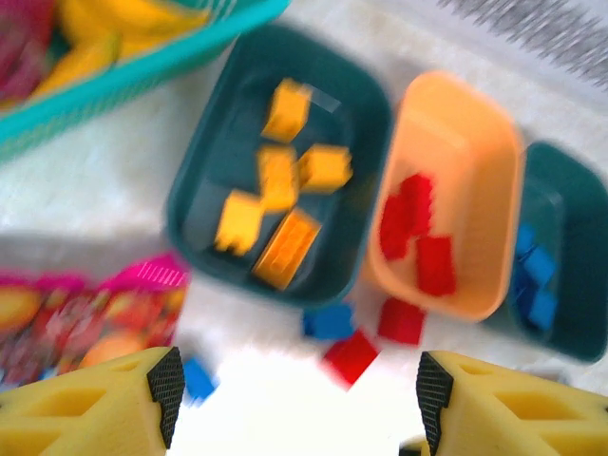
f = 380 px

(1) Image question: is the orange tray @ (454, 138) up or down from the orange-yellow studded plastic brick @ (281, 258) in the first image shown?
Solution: up
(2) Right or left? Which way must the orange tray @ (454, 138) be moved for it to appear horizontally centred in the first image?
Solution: left
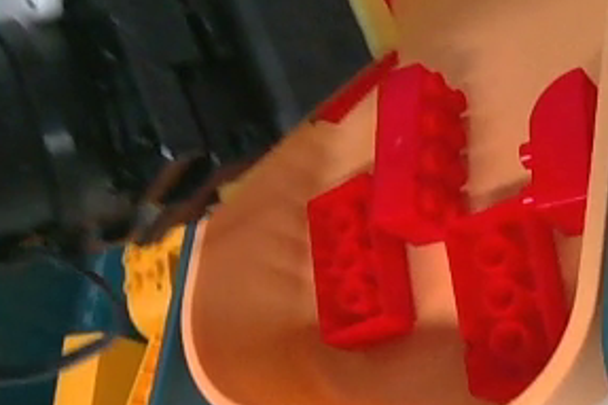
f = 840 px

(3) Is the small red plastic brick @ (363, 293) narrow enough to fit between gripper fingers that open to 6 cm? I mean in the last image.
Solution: Yes
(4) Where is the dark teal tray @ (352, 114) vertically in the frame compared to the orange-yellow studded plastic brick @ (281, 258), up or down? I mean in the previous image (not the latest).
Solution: up
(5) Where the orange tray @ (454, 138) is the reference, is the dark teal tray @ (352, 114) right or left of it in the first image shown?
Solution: left
